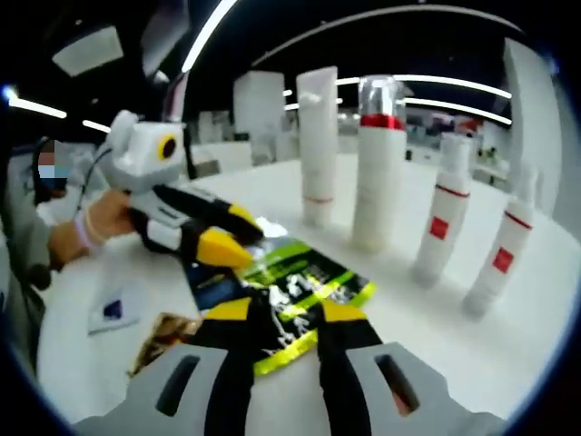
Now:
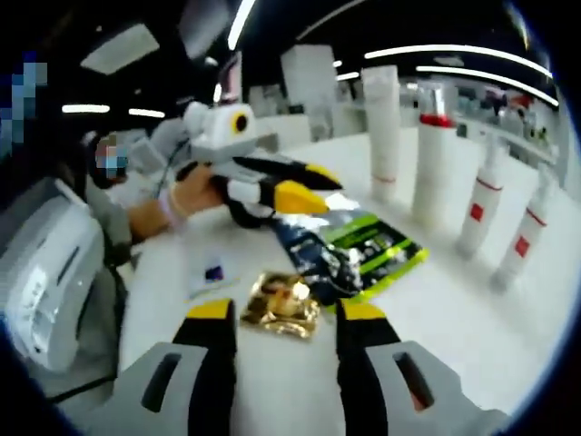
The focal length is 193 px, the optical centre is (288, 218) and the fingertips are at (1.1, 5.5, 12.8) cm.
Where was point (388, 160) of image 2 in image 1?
[322, 177]
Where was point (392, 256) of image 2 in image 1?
[328, 295]
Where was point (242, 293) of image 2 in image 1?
[138, 338]
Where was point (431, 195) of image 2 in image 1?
[376, 210]
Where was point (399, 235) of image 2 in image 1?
[337, 267]
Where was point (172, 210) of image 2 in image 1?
[88, 234]
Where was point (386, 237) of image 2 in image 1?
[318, 271]
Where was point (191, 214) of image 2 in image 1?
[108, 240]
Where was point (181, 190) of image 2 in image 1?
[95, 214]
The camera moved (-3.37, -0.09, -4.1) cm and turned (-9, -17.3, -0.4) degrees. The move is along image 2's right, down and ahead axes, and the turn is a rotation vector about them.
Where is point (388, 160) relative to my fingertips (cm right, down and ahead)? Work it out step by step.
Same point in image 1: (322, 177)
Lens distortion: too large to triangulate
Estimated depth ≈ 21.9 cm
Right of the camera ≈ 13.0 cm
Down from the camera ≈ -7.6 cm
From the fingertips = (right, down, depth) − fingertips = (13.0, -7.6, 21.9) − (1.1, 5.5, 12.8) = (11.9, -13.1, 9.1) cm
Would the fingertips close on that exact spot? no
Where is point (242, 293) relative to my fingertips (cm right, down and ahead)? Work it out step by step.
Same point in image 1: (138, 338)
Lens distortion: too large to triangulate
Estimated depth ≈ 17.1 cm
Right of the camera ≈ -4.3 cm
Down from the camera ≈ 7.1 cm
From the fingertips = (right, down, depth) − fingertips = (-4.3, 7.1, 17.1) − (1.1, 5.5, 12.8) = (-5.4, 1.6, 4.3) cm
Would the fingertips close on that exact spot? no
